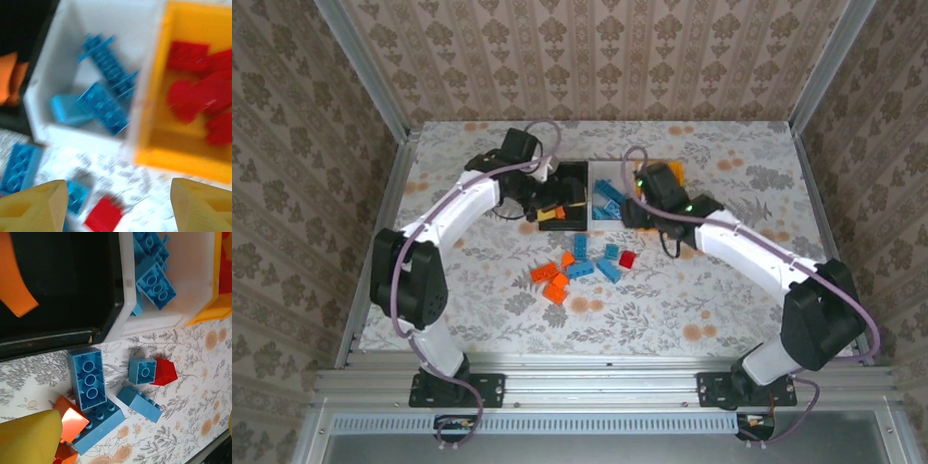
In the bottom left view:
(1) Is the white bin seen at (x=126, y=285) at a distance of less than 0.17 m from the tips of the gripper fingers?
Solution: Yes.
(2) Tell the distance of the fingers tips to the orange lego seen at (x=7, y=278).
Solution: Approx. 0.141 m.
